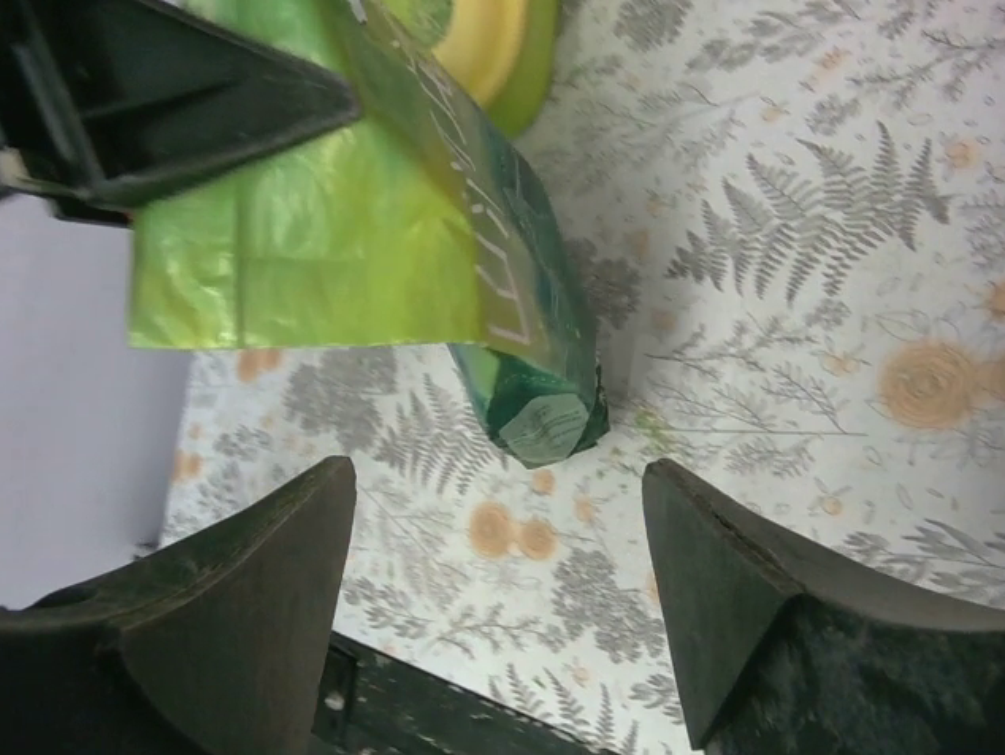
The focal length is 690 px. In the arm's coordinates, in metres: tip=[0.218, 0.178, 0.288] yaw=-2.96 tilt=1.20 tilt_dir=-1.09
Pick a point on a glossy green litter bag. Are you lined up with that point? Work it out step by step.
Glossy green litter bag: at (370, 241)
Going straight down, the gripper lands at: (822, 511)
Gap right in the image ~ -0.067 m
Gap up in the image ~ 0.079 m
Image right, in the arm's axes = (cos(yaw), sin(yaw)) = (cos(-2.96), sin(-2.96)) = (-0.984, -0.181)
Image up, in the arm's axes = (-sin(yaw), cos(yaw)) = (0.181, -0.984)
Move = gap right * image right + gap up * image up = -0.067 * (-0.984, -0.181) + 0.079 * (0.181, -0.984) = (0.080, -0.066) m
New position = tip + move = (0.218, 0.178) + (0.080, -0.066) = (0.298, 0.112) m
Length of the move = sqrt(0.080**2 + (-0.066)**2) = 0.104 m
Lined up (within 0.02 m)? 0.104 >= 0.02, so no
